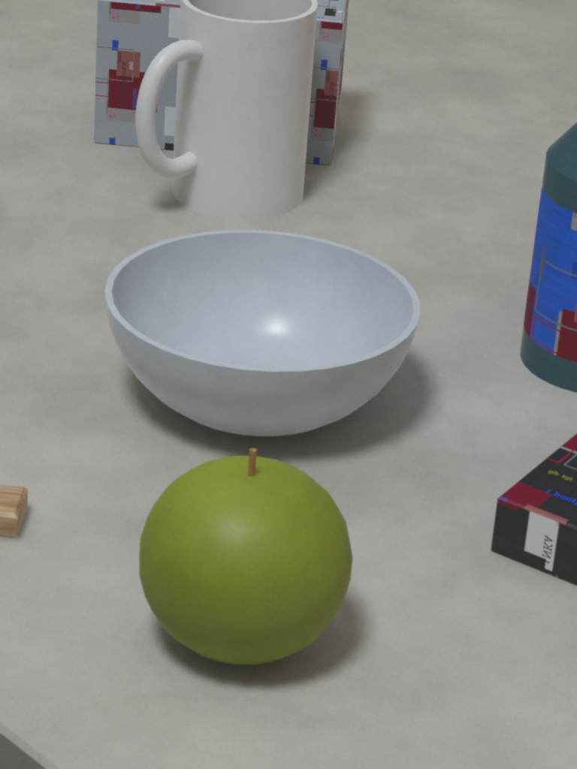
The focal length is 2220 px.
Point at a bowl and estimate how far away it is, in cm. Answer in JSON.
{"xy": [261, 325], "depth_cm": 100.5}
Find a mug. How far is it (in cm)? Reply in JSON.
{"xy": [235, 106], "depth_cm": 110.9}
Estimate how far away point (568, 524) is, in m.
0.850
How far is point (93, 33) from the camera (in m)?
1.366
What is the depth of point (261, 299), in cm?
100.7
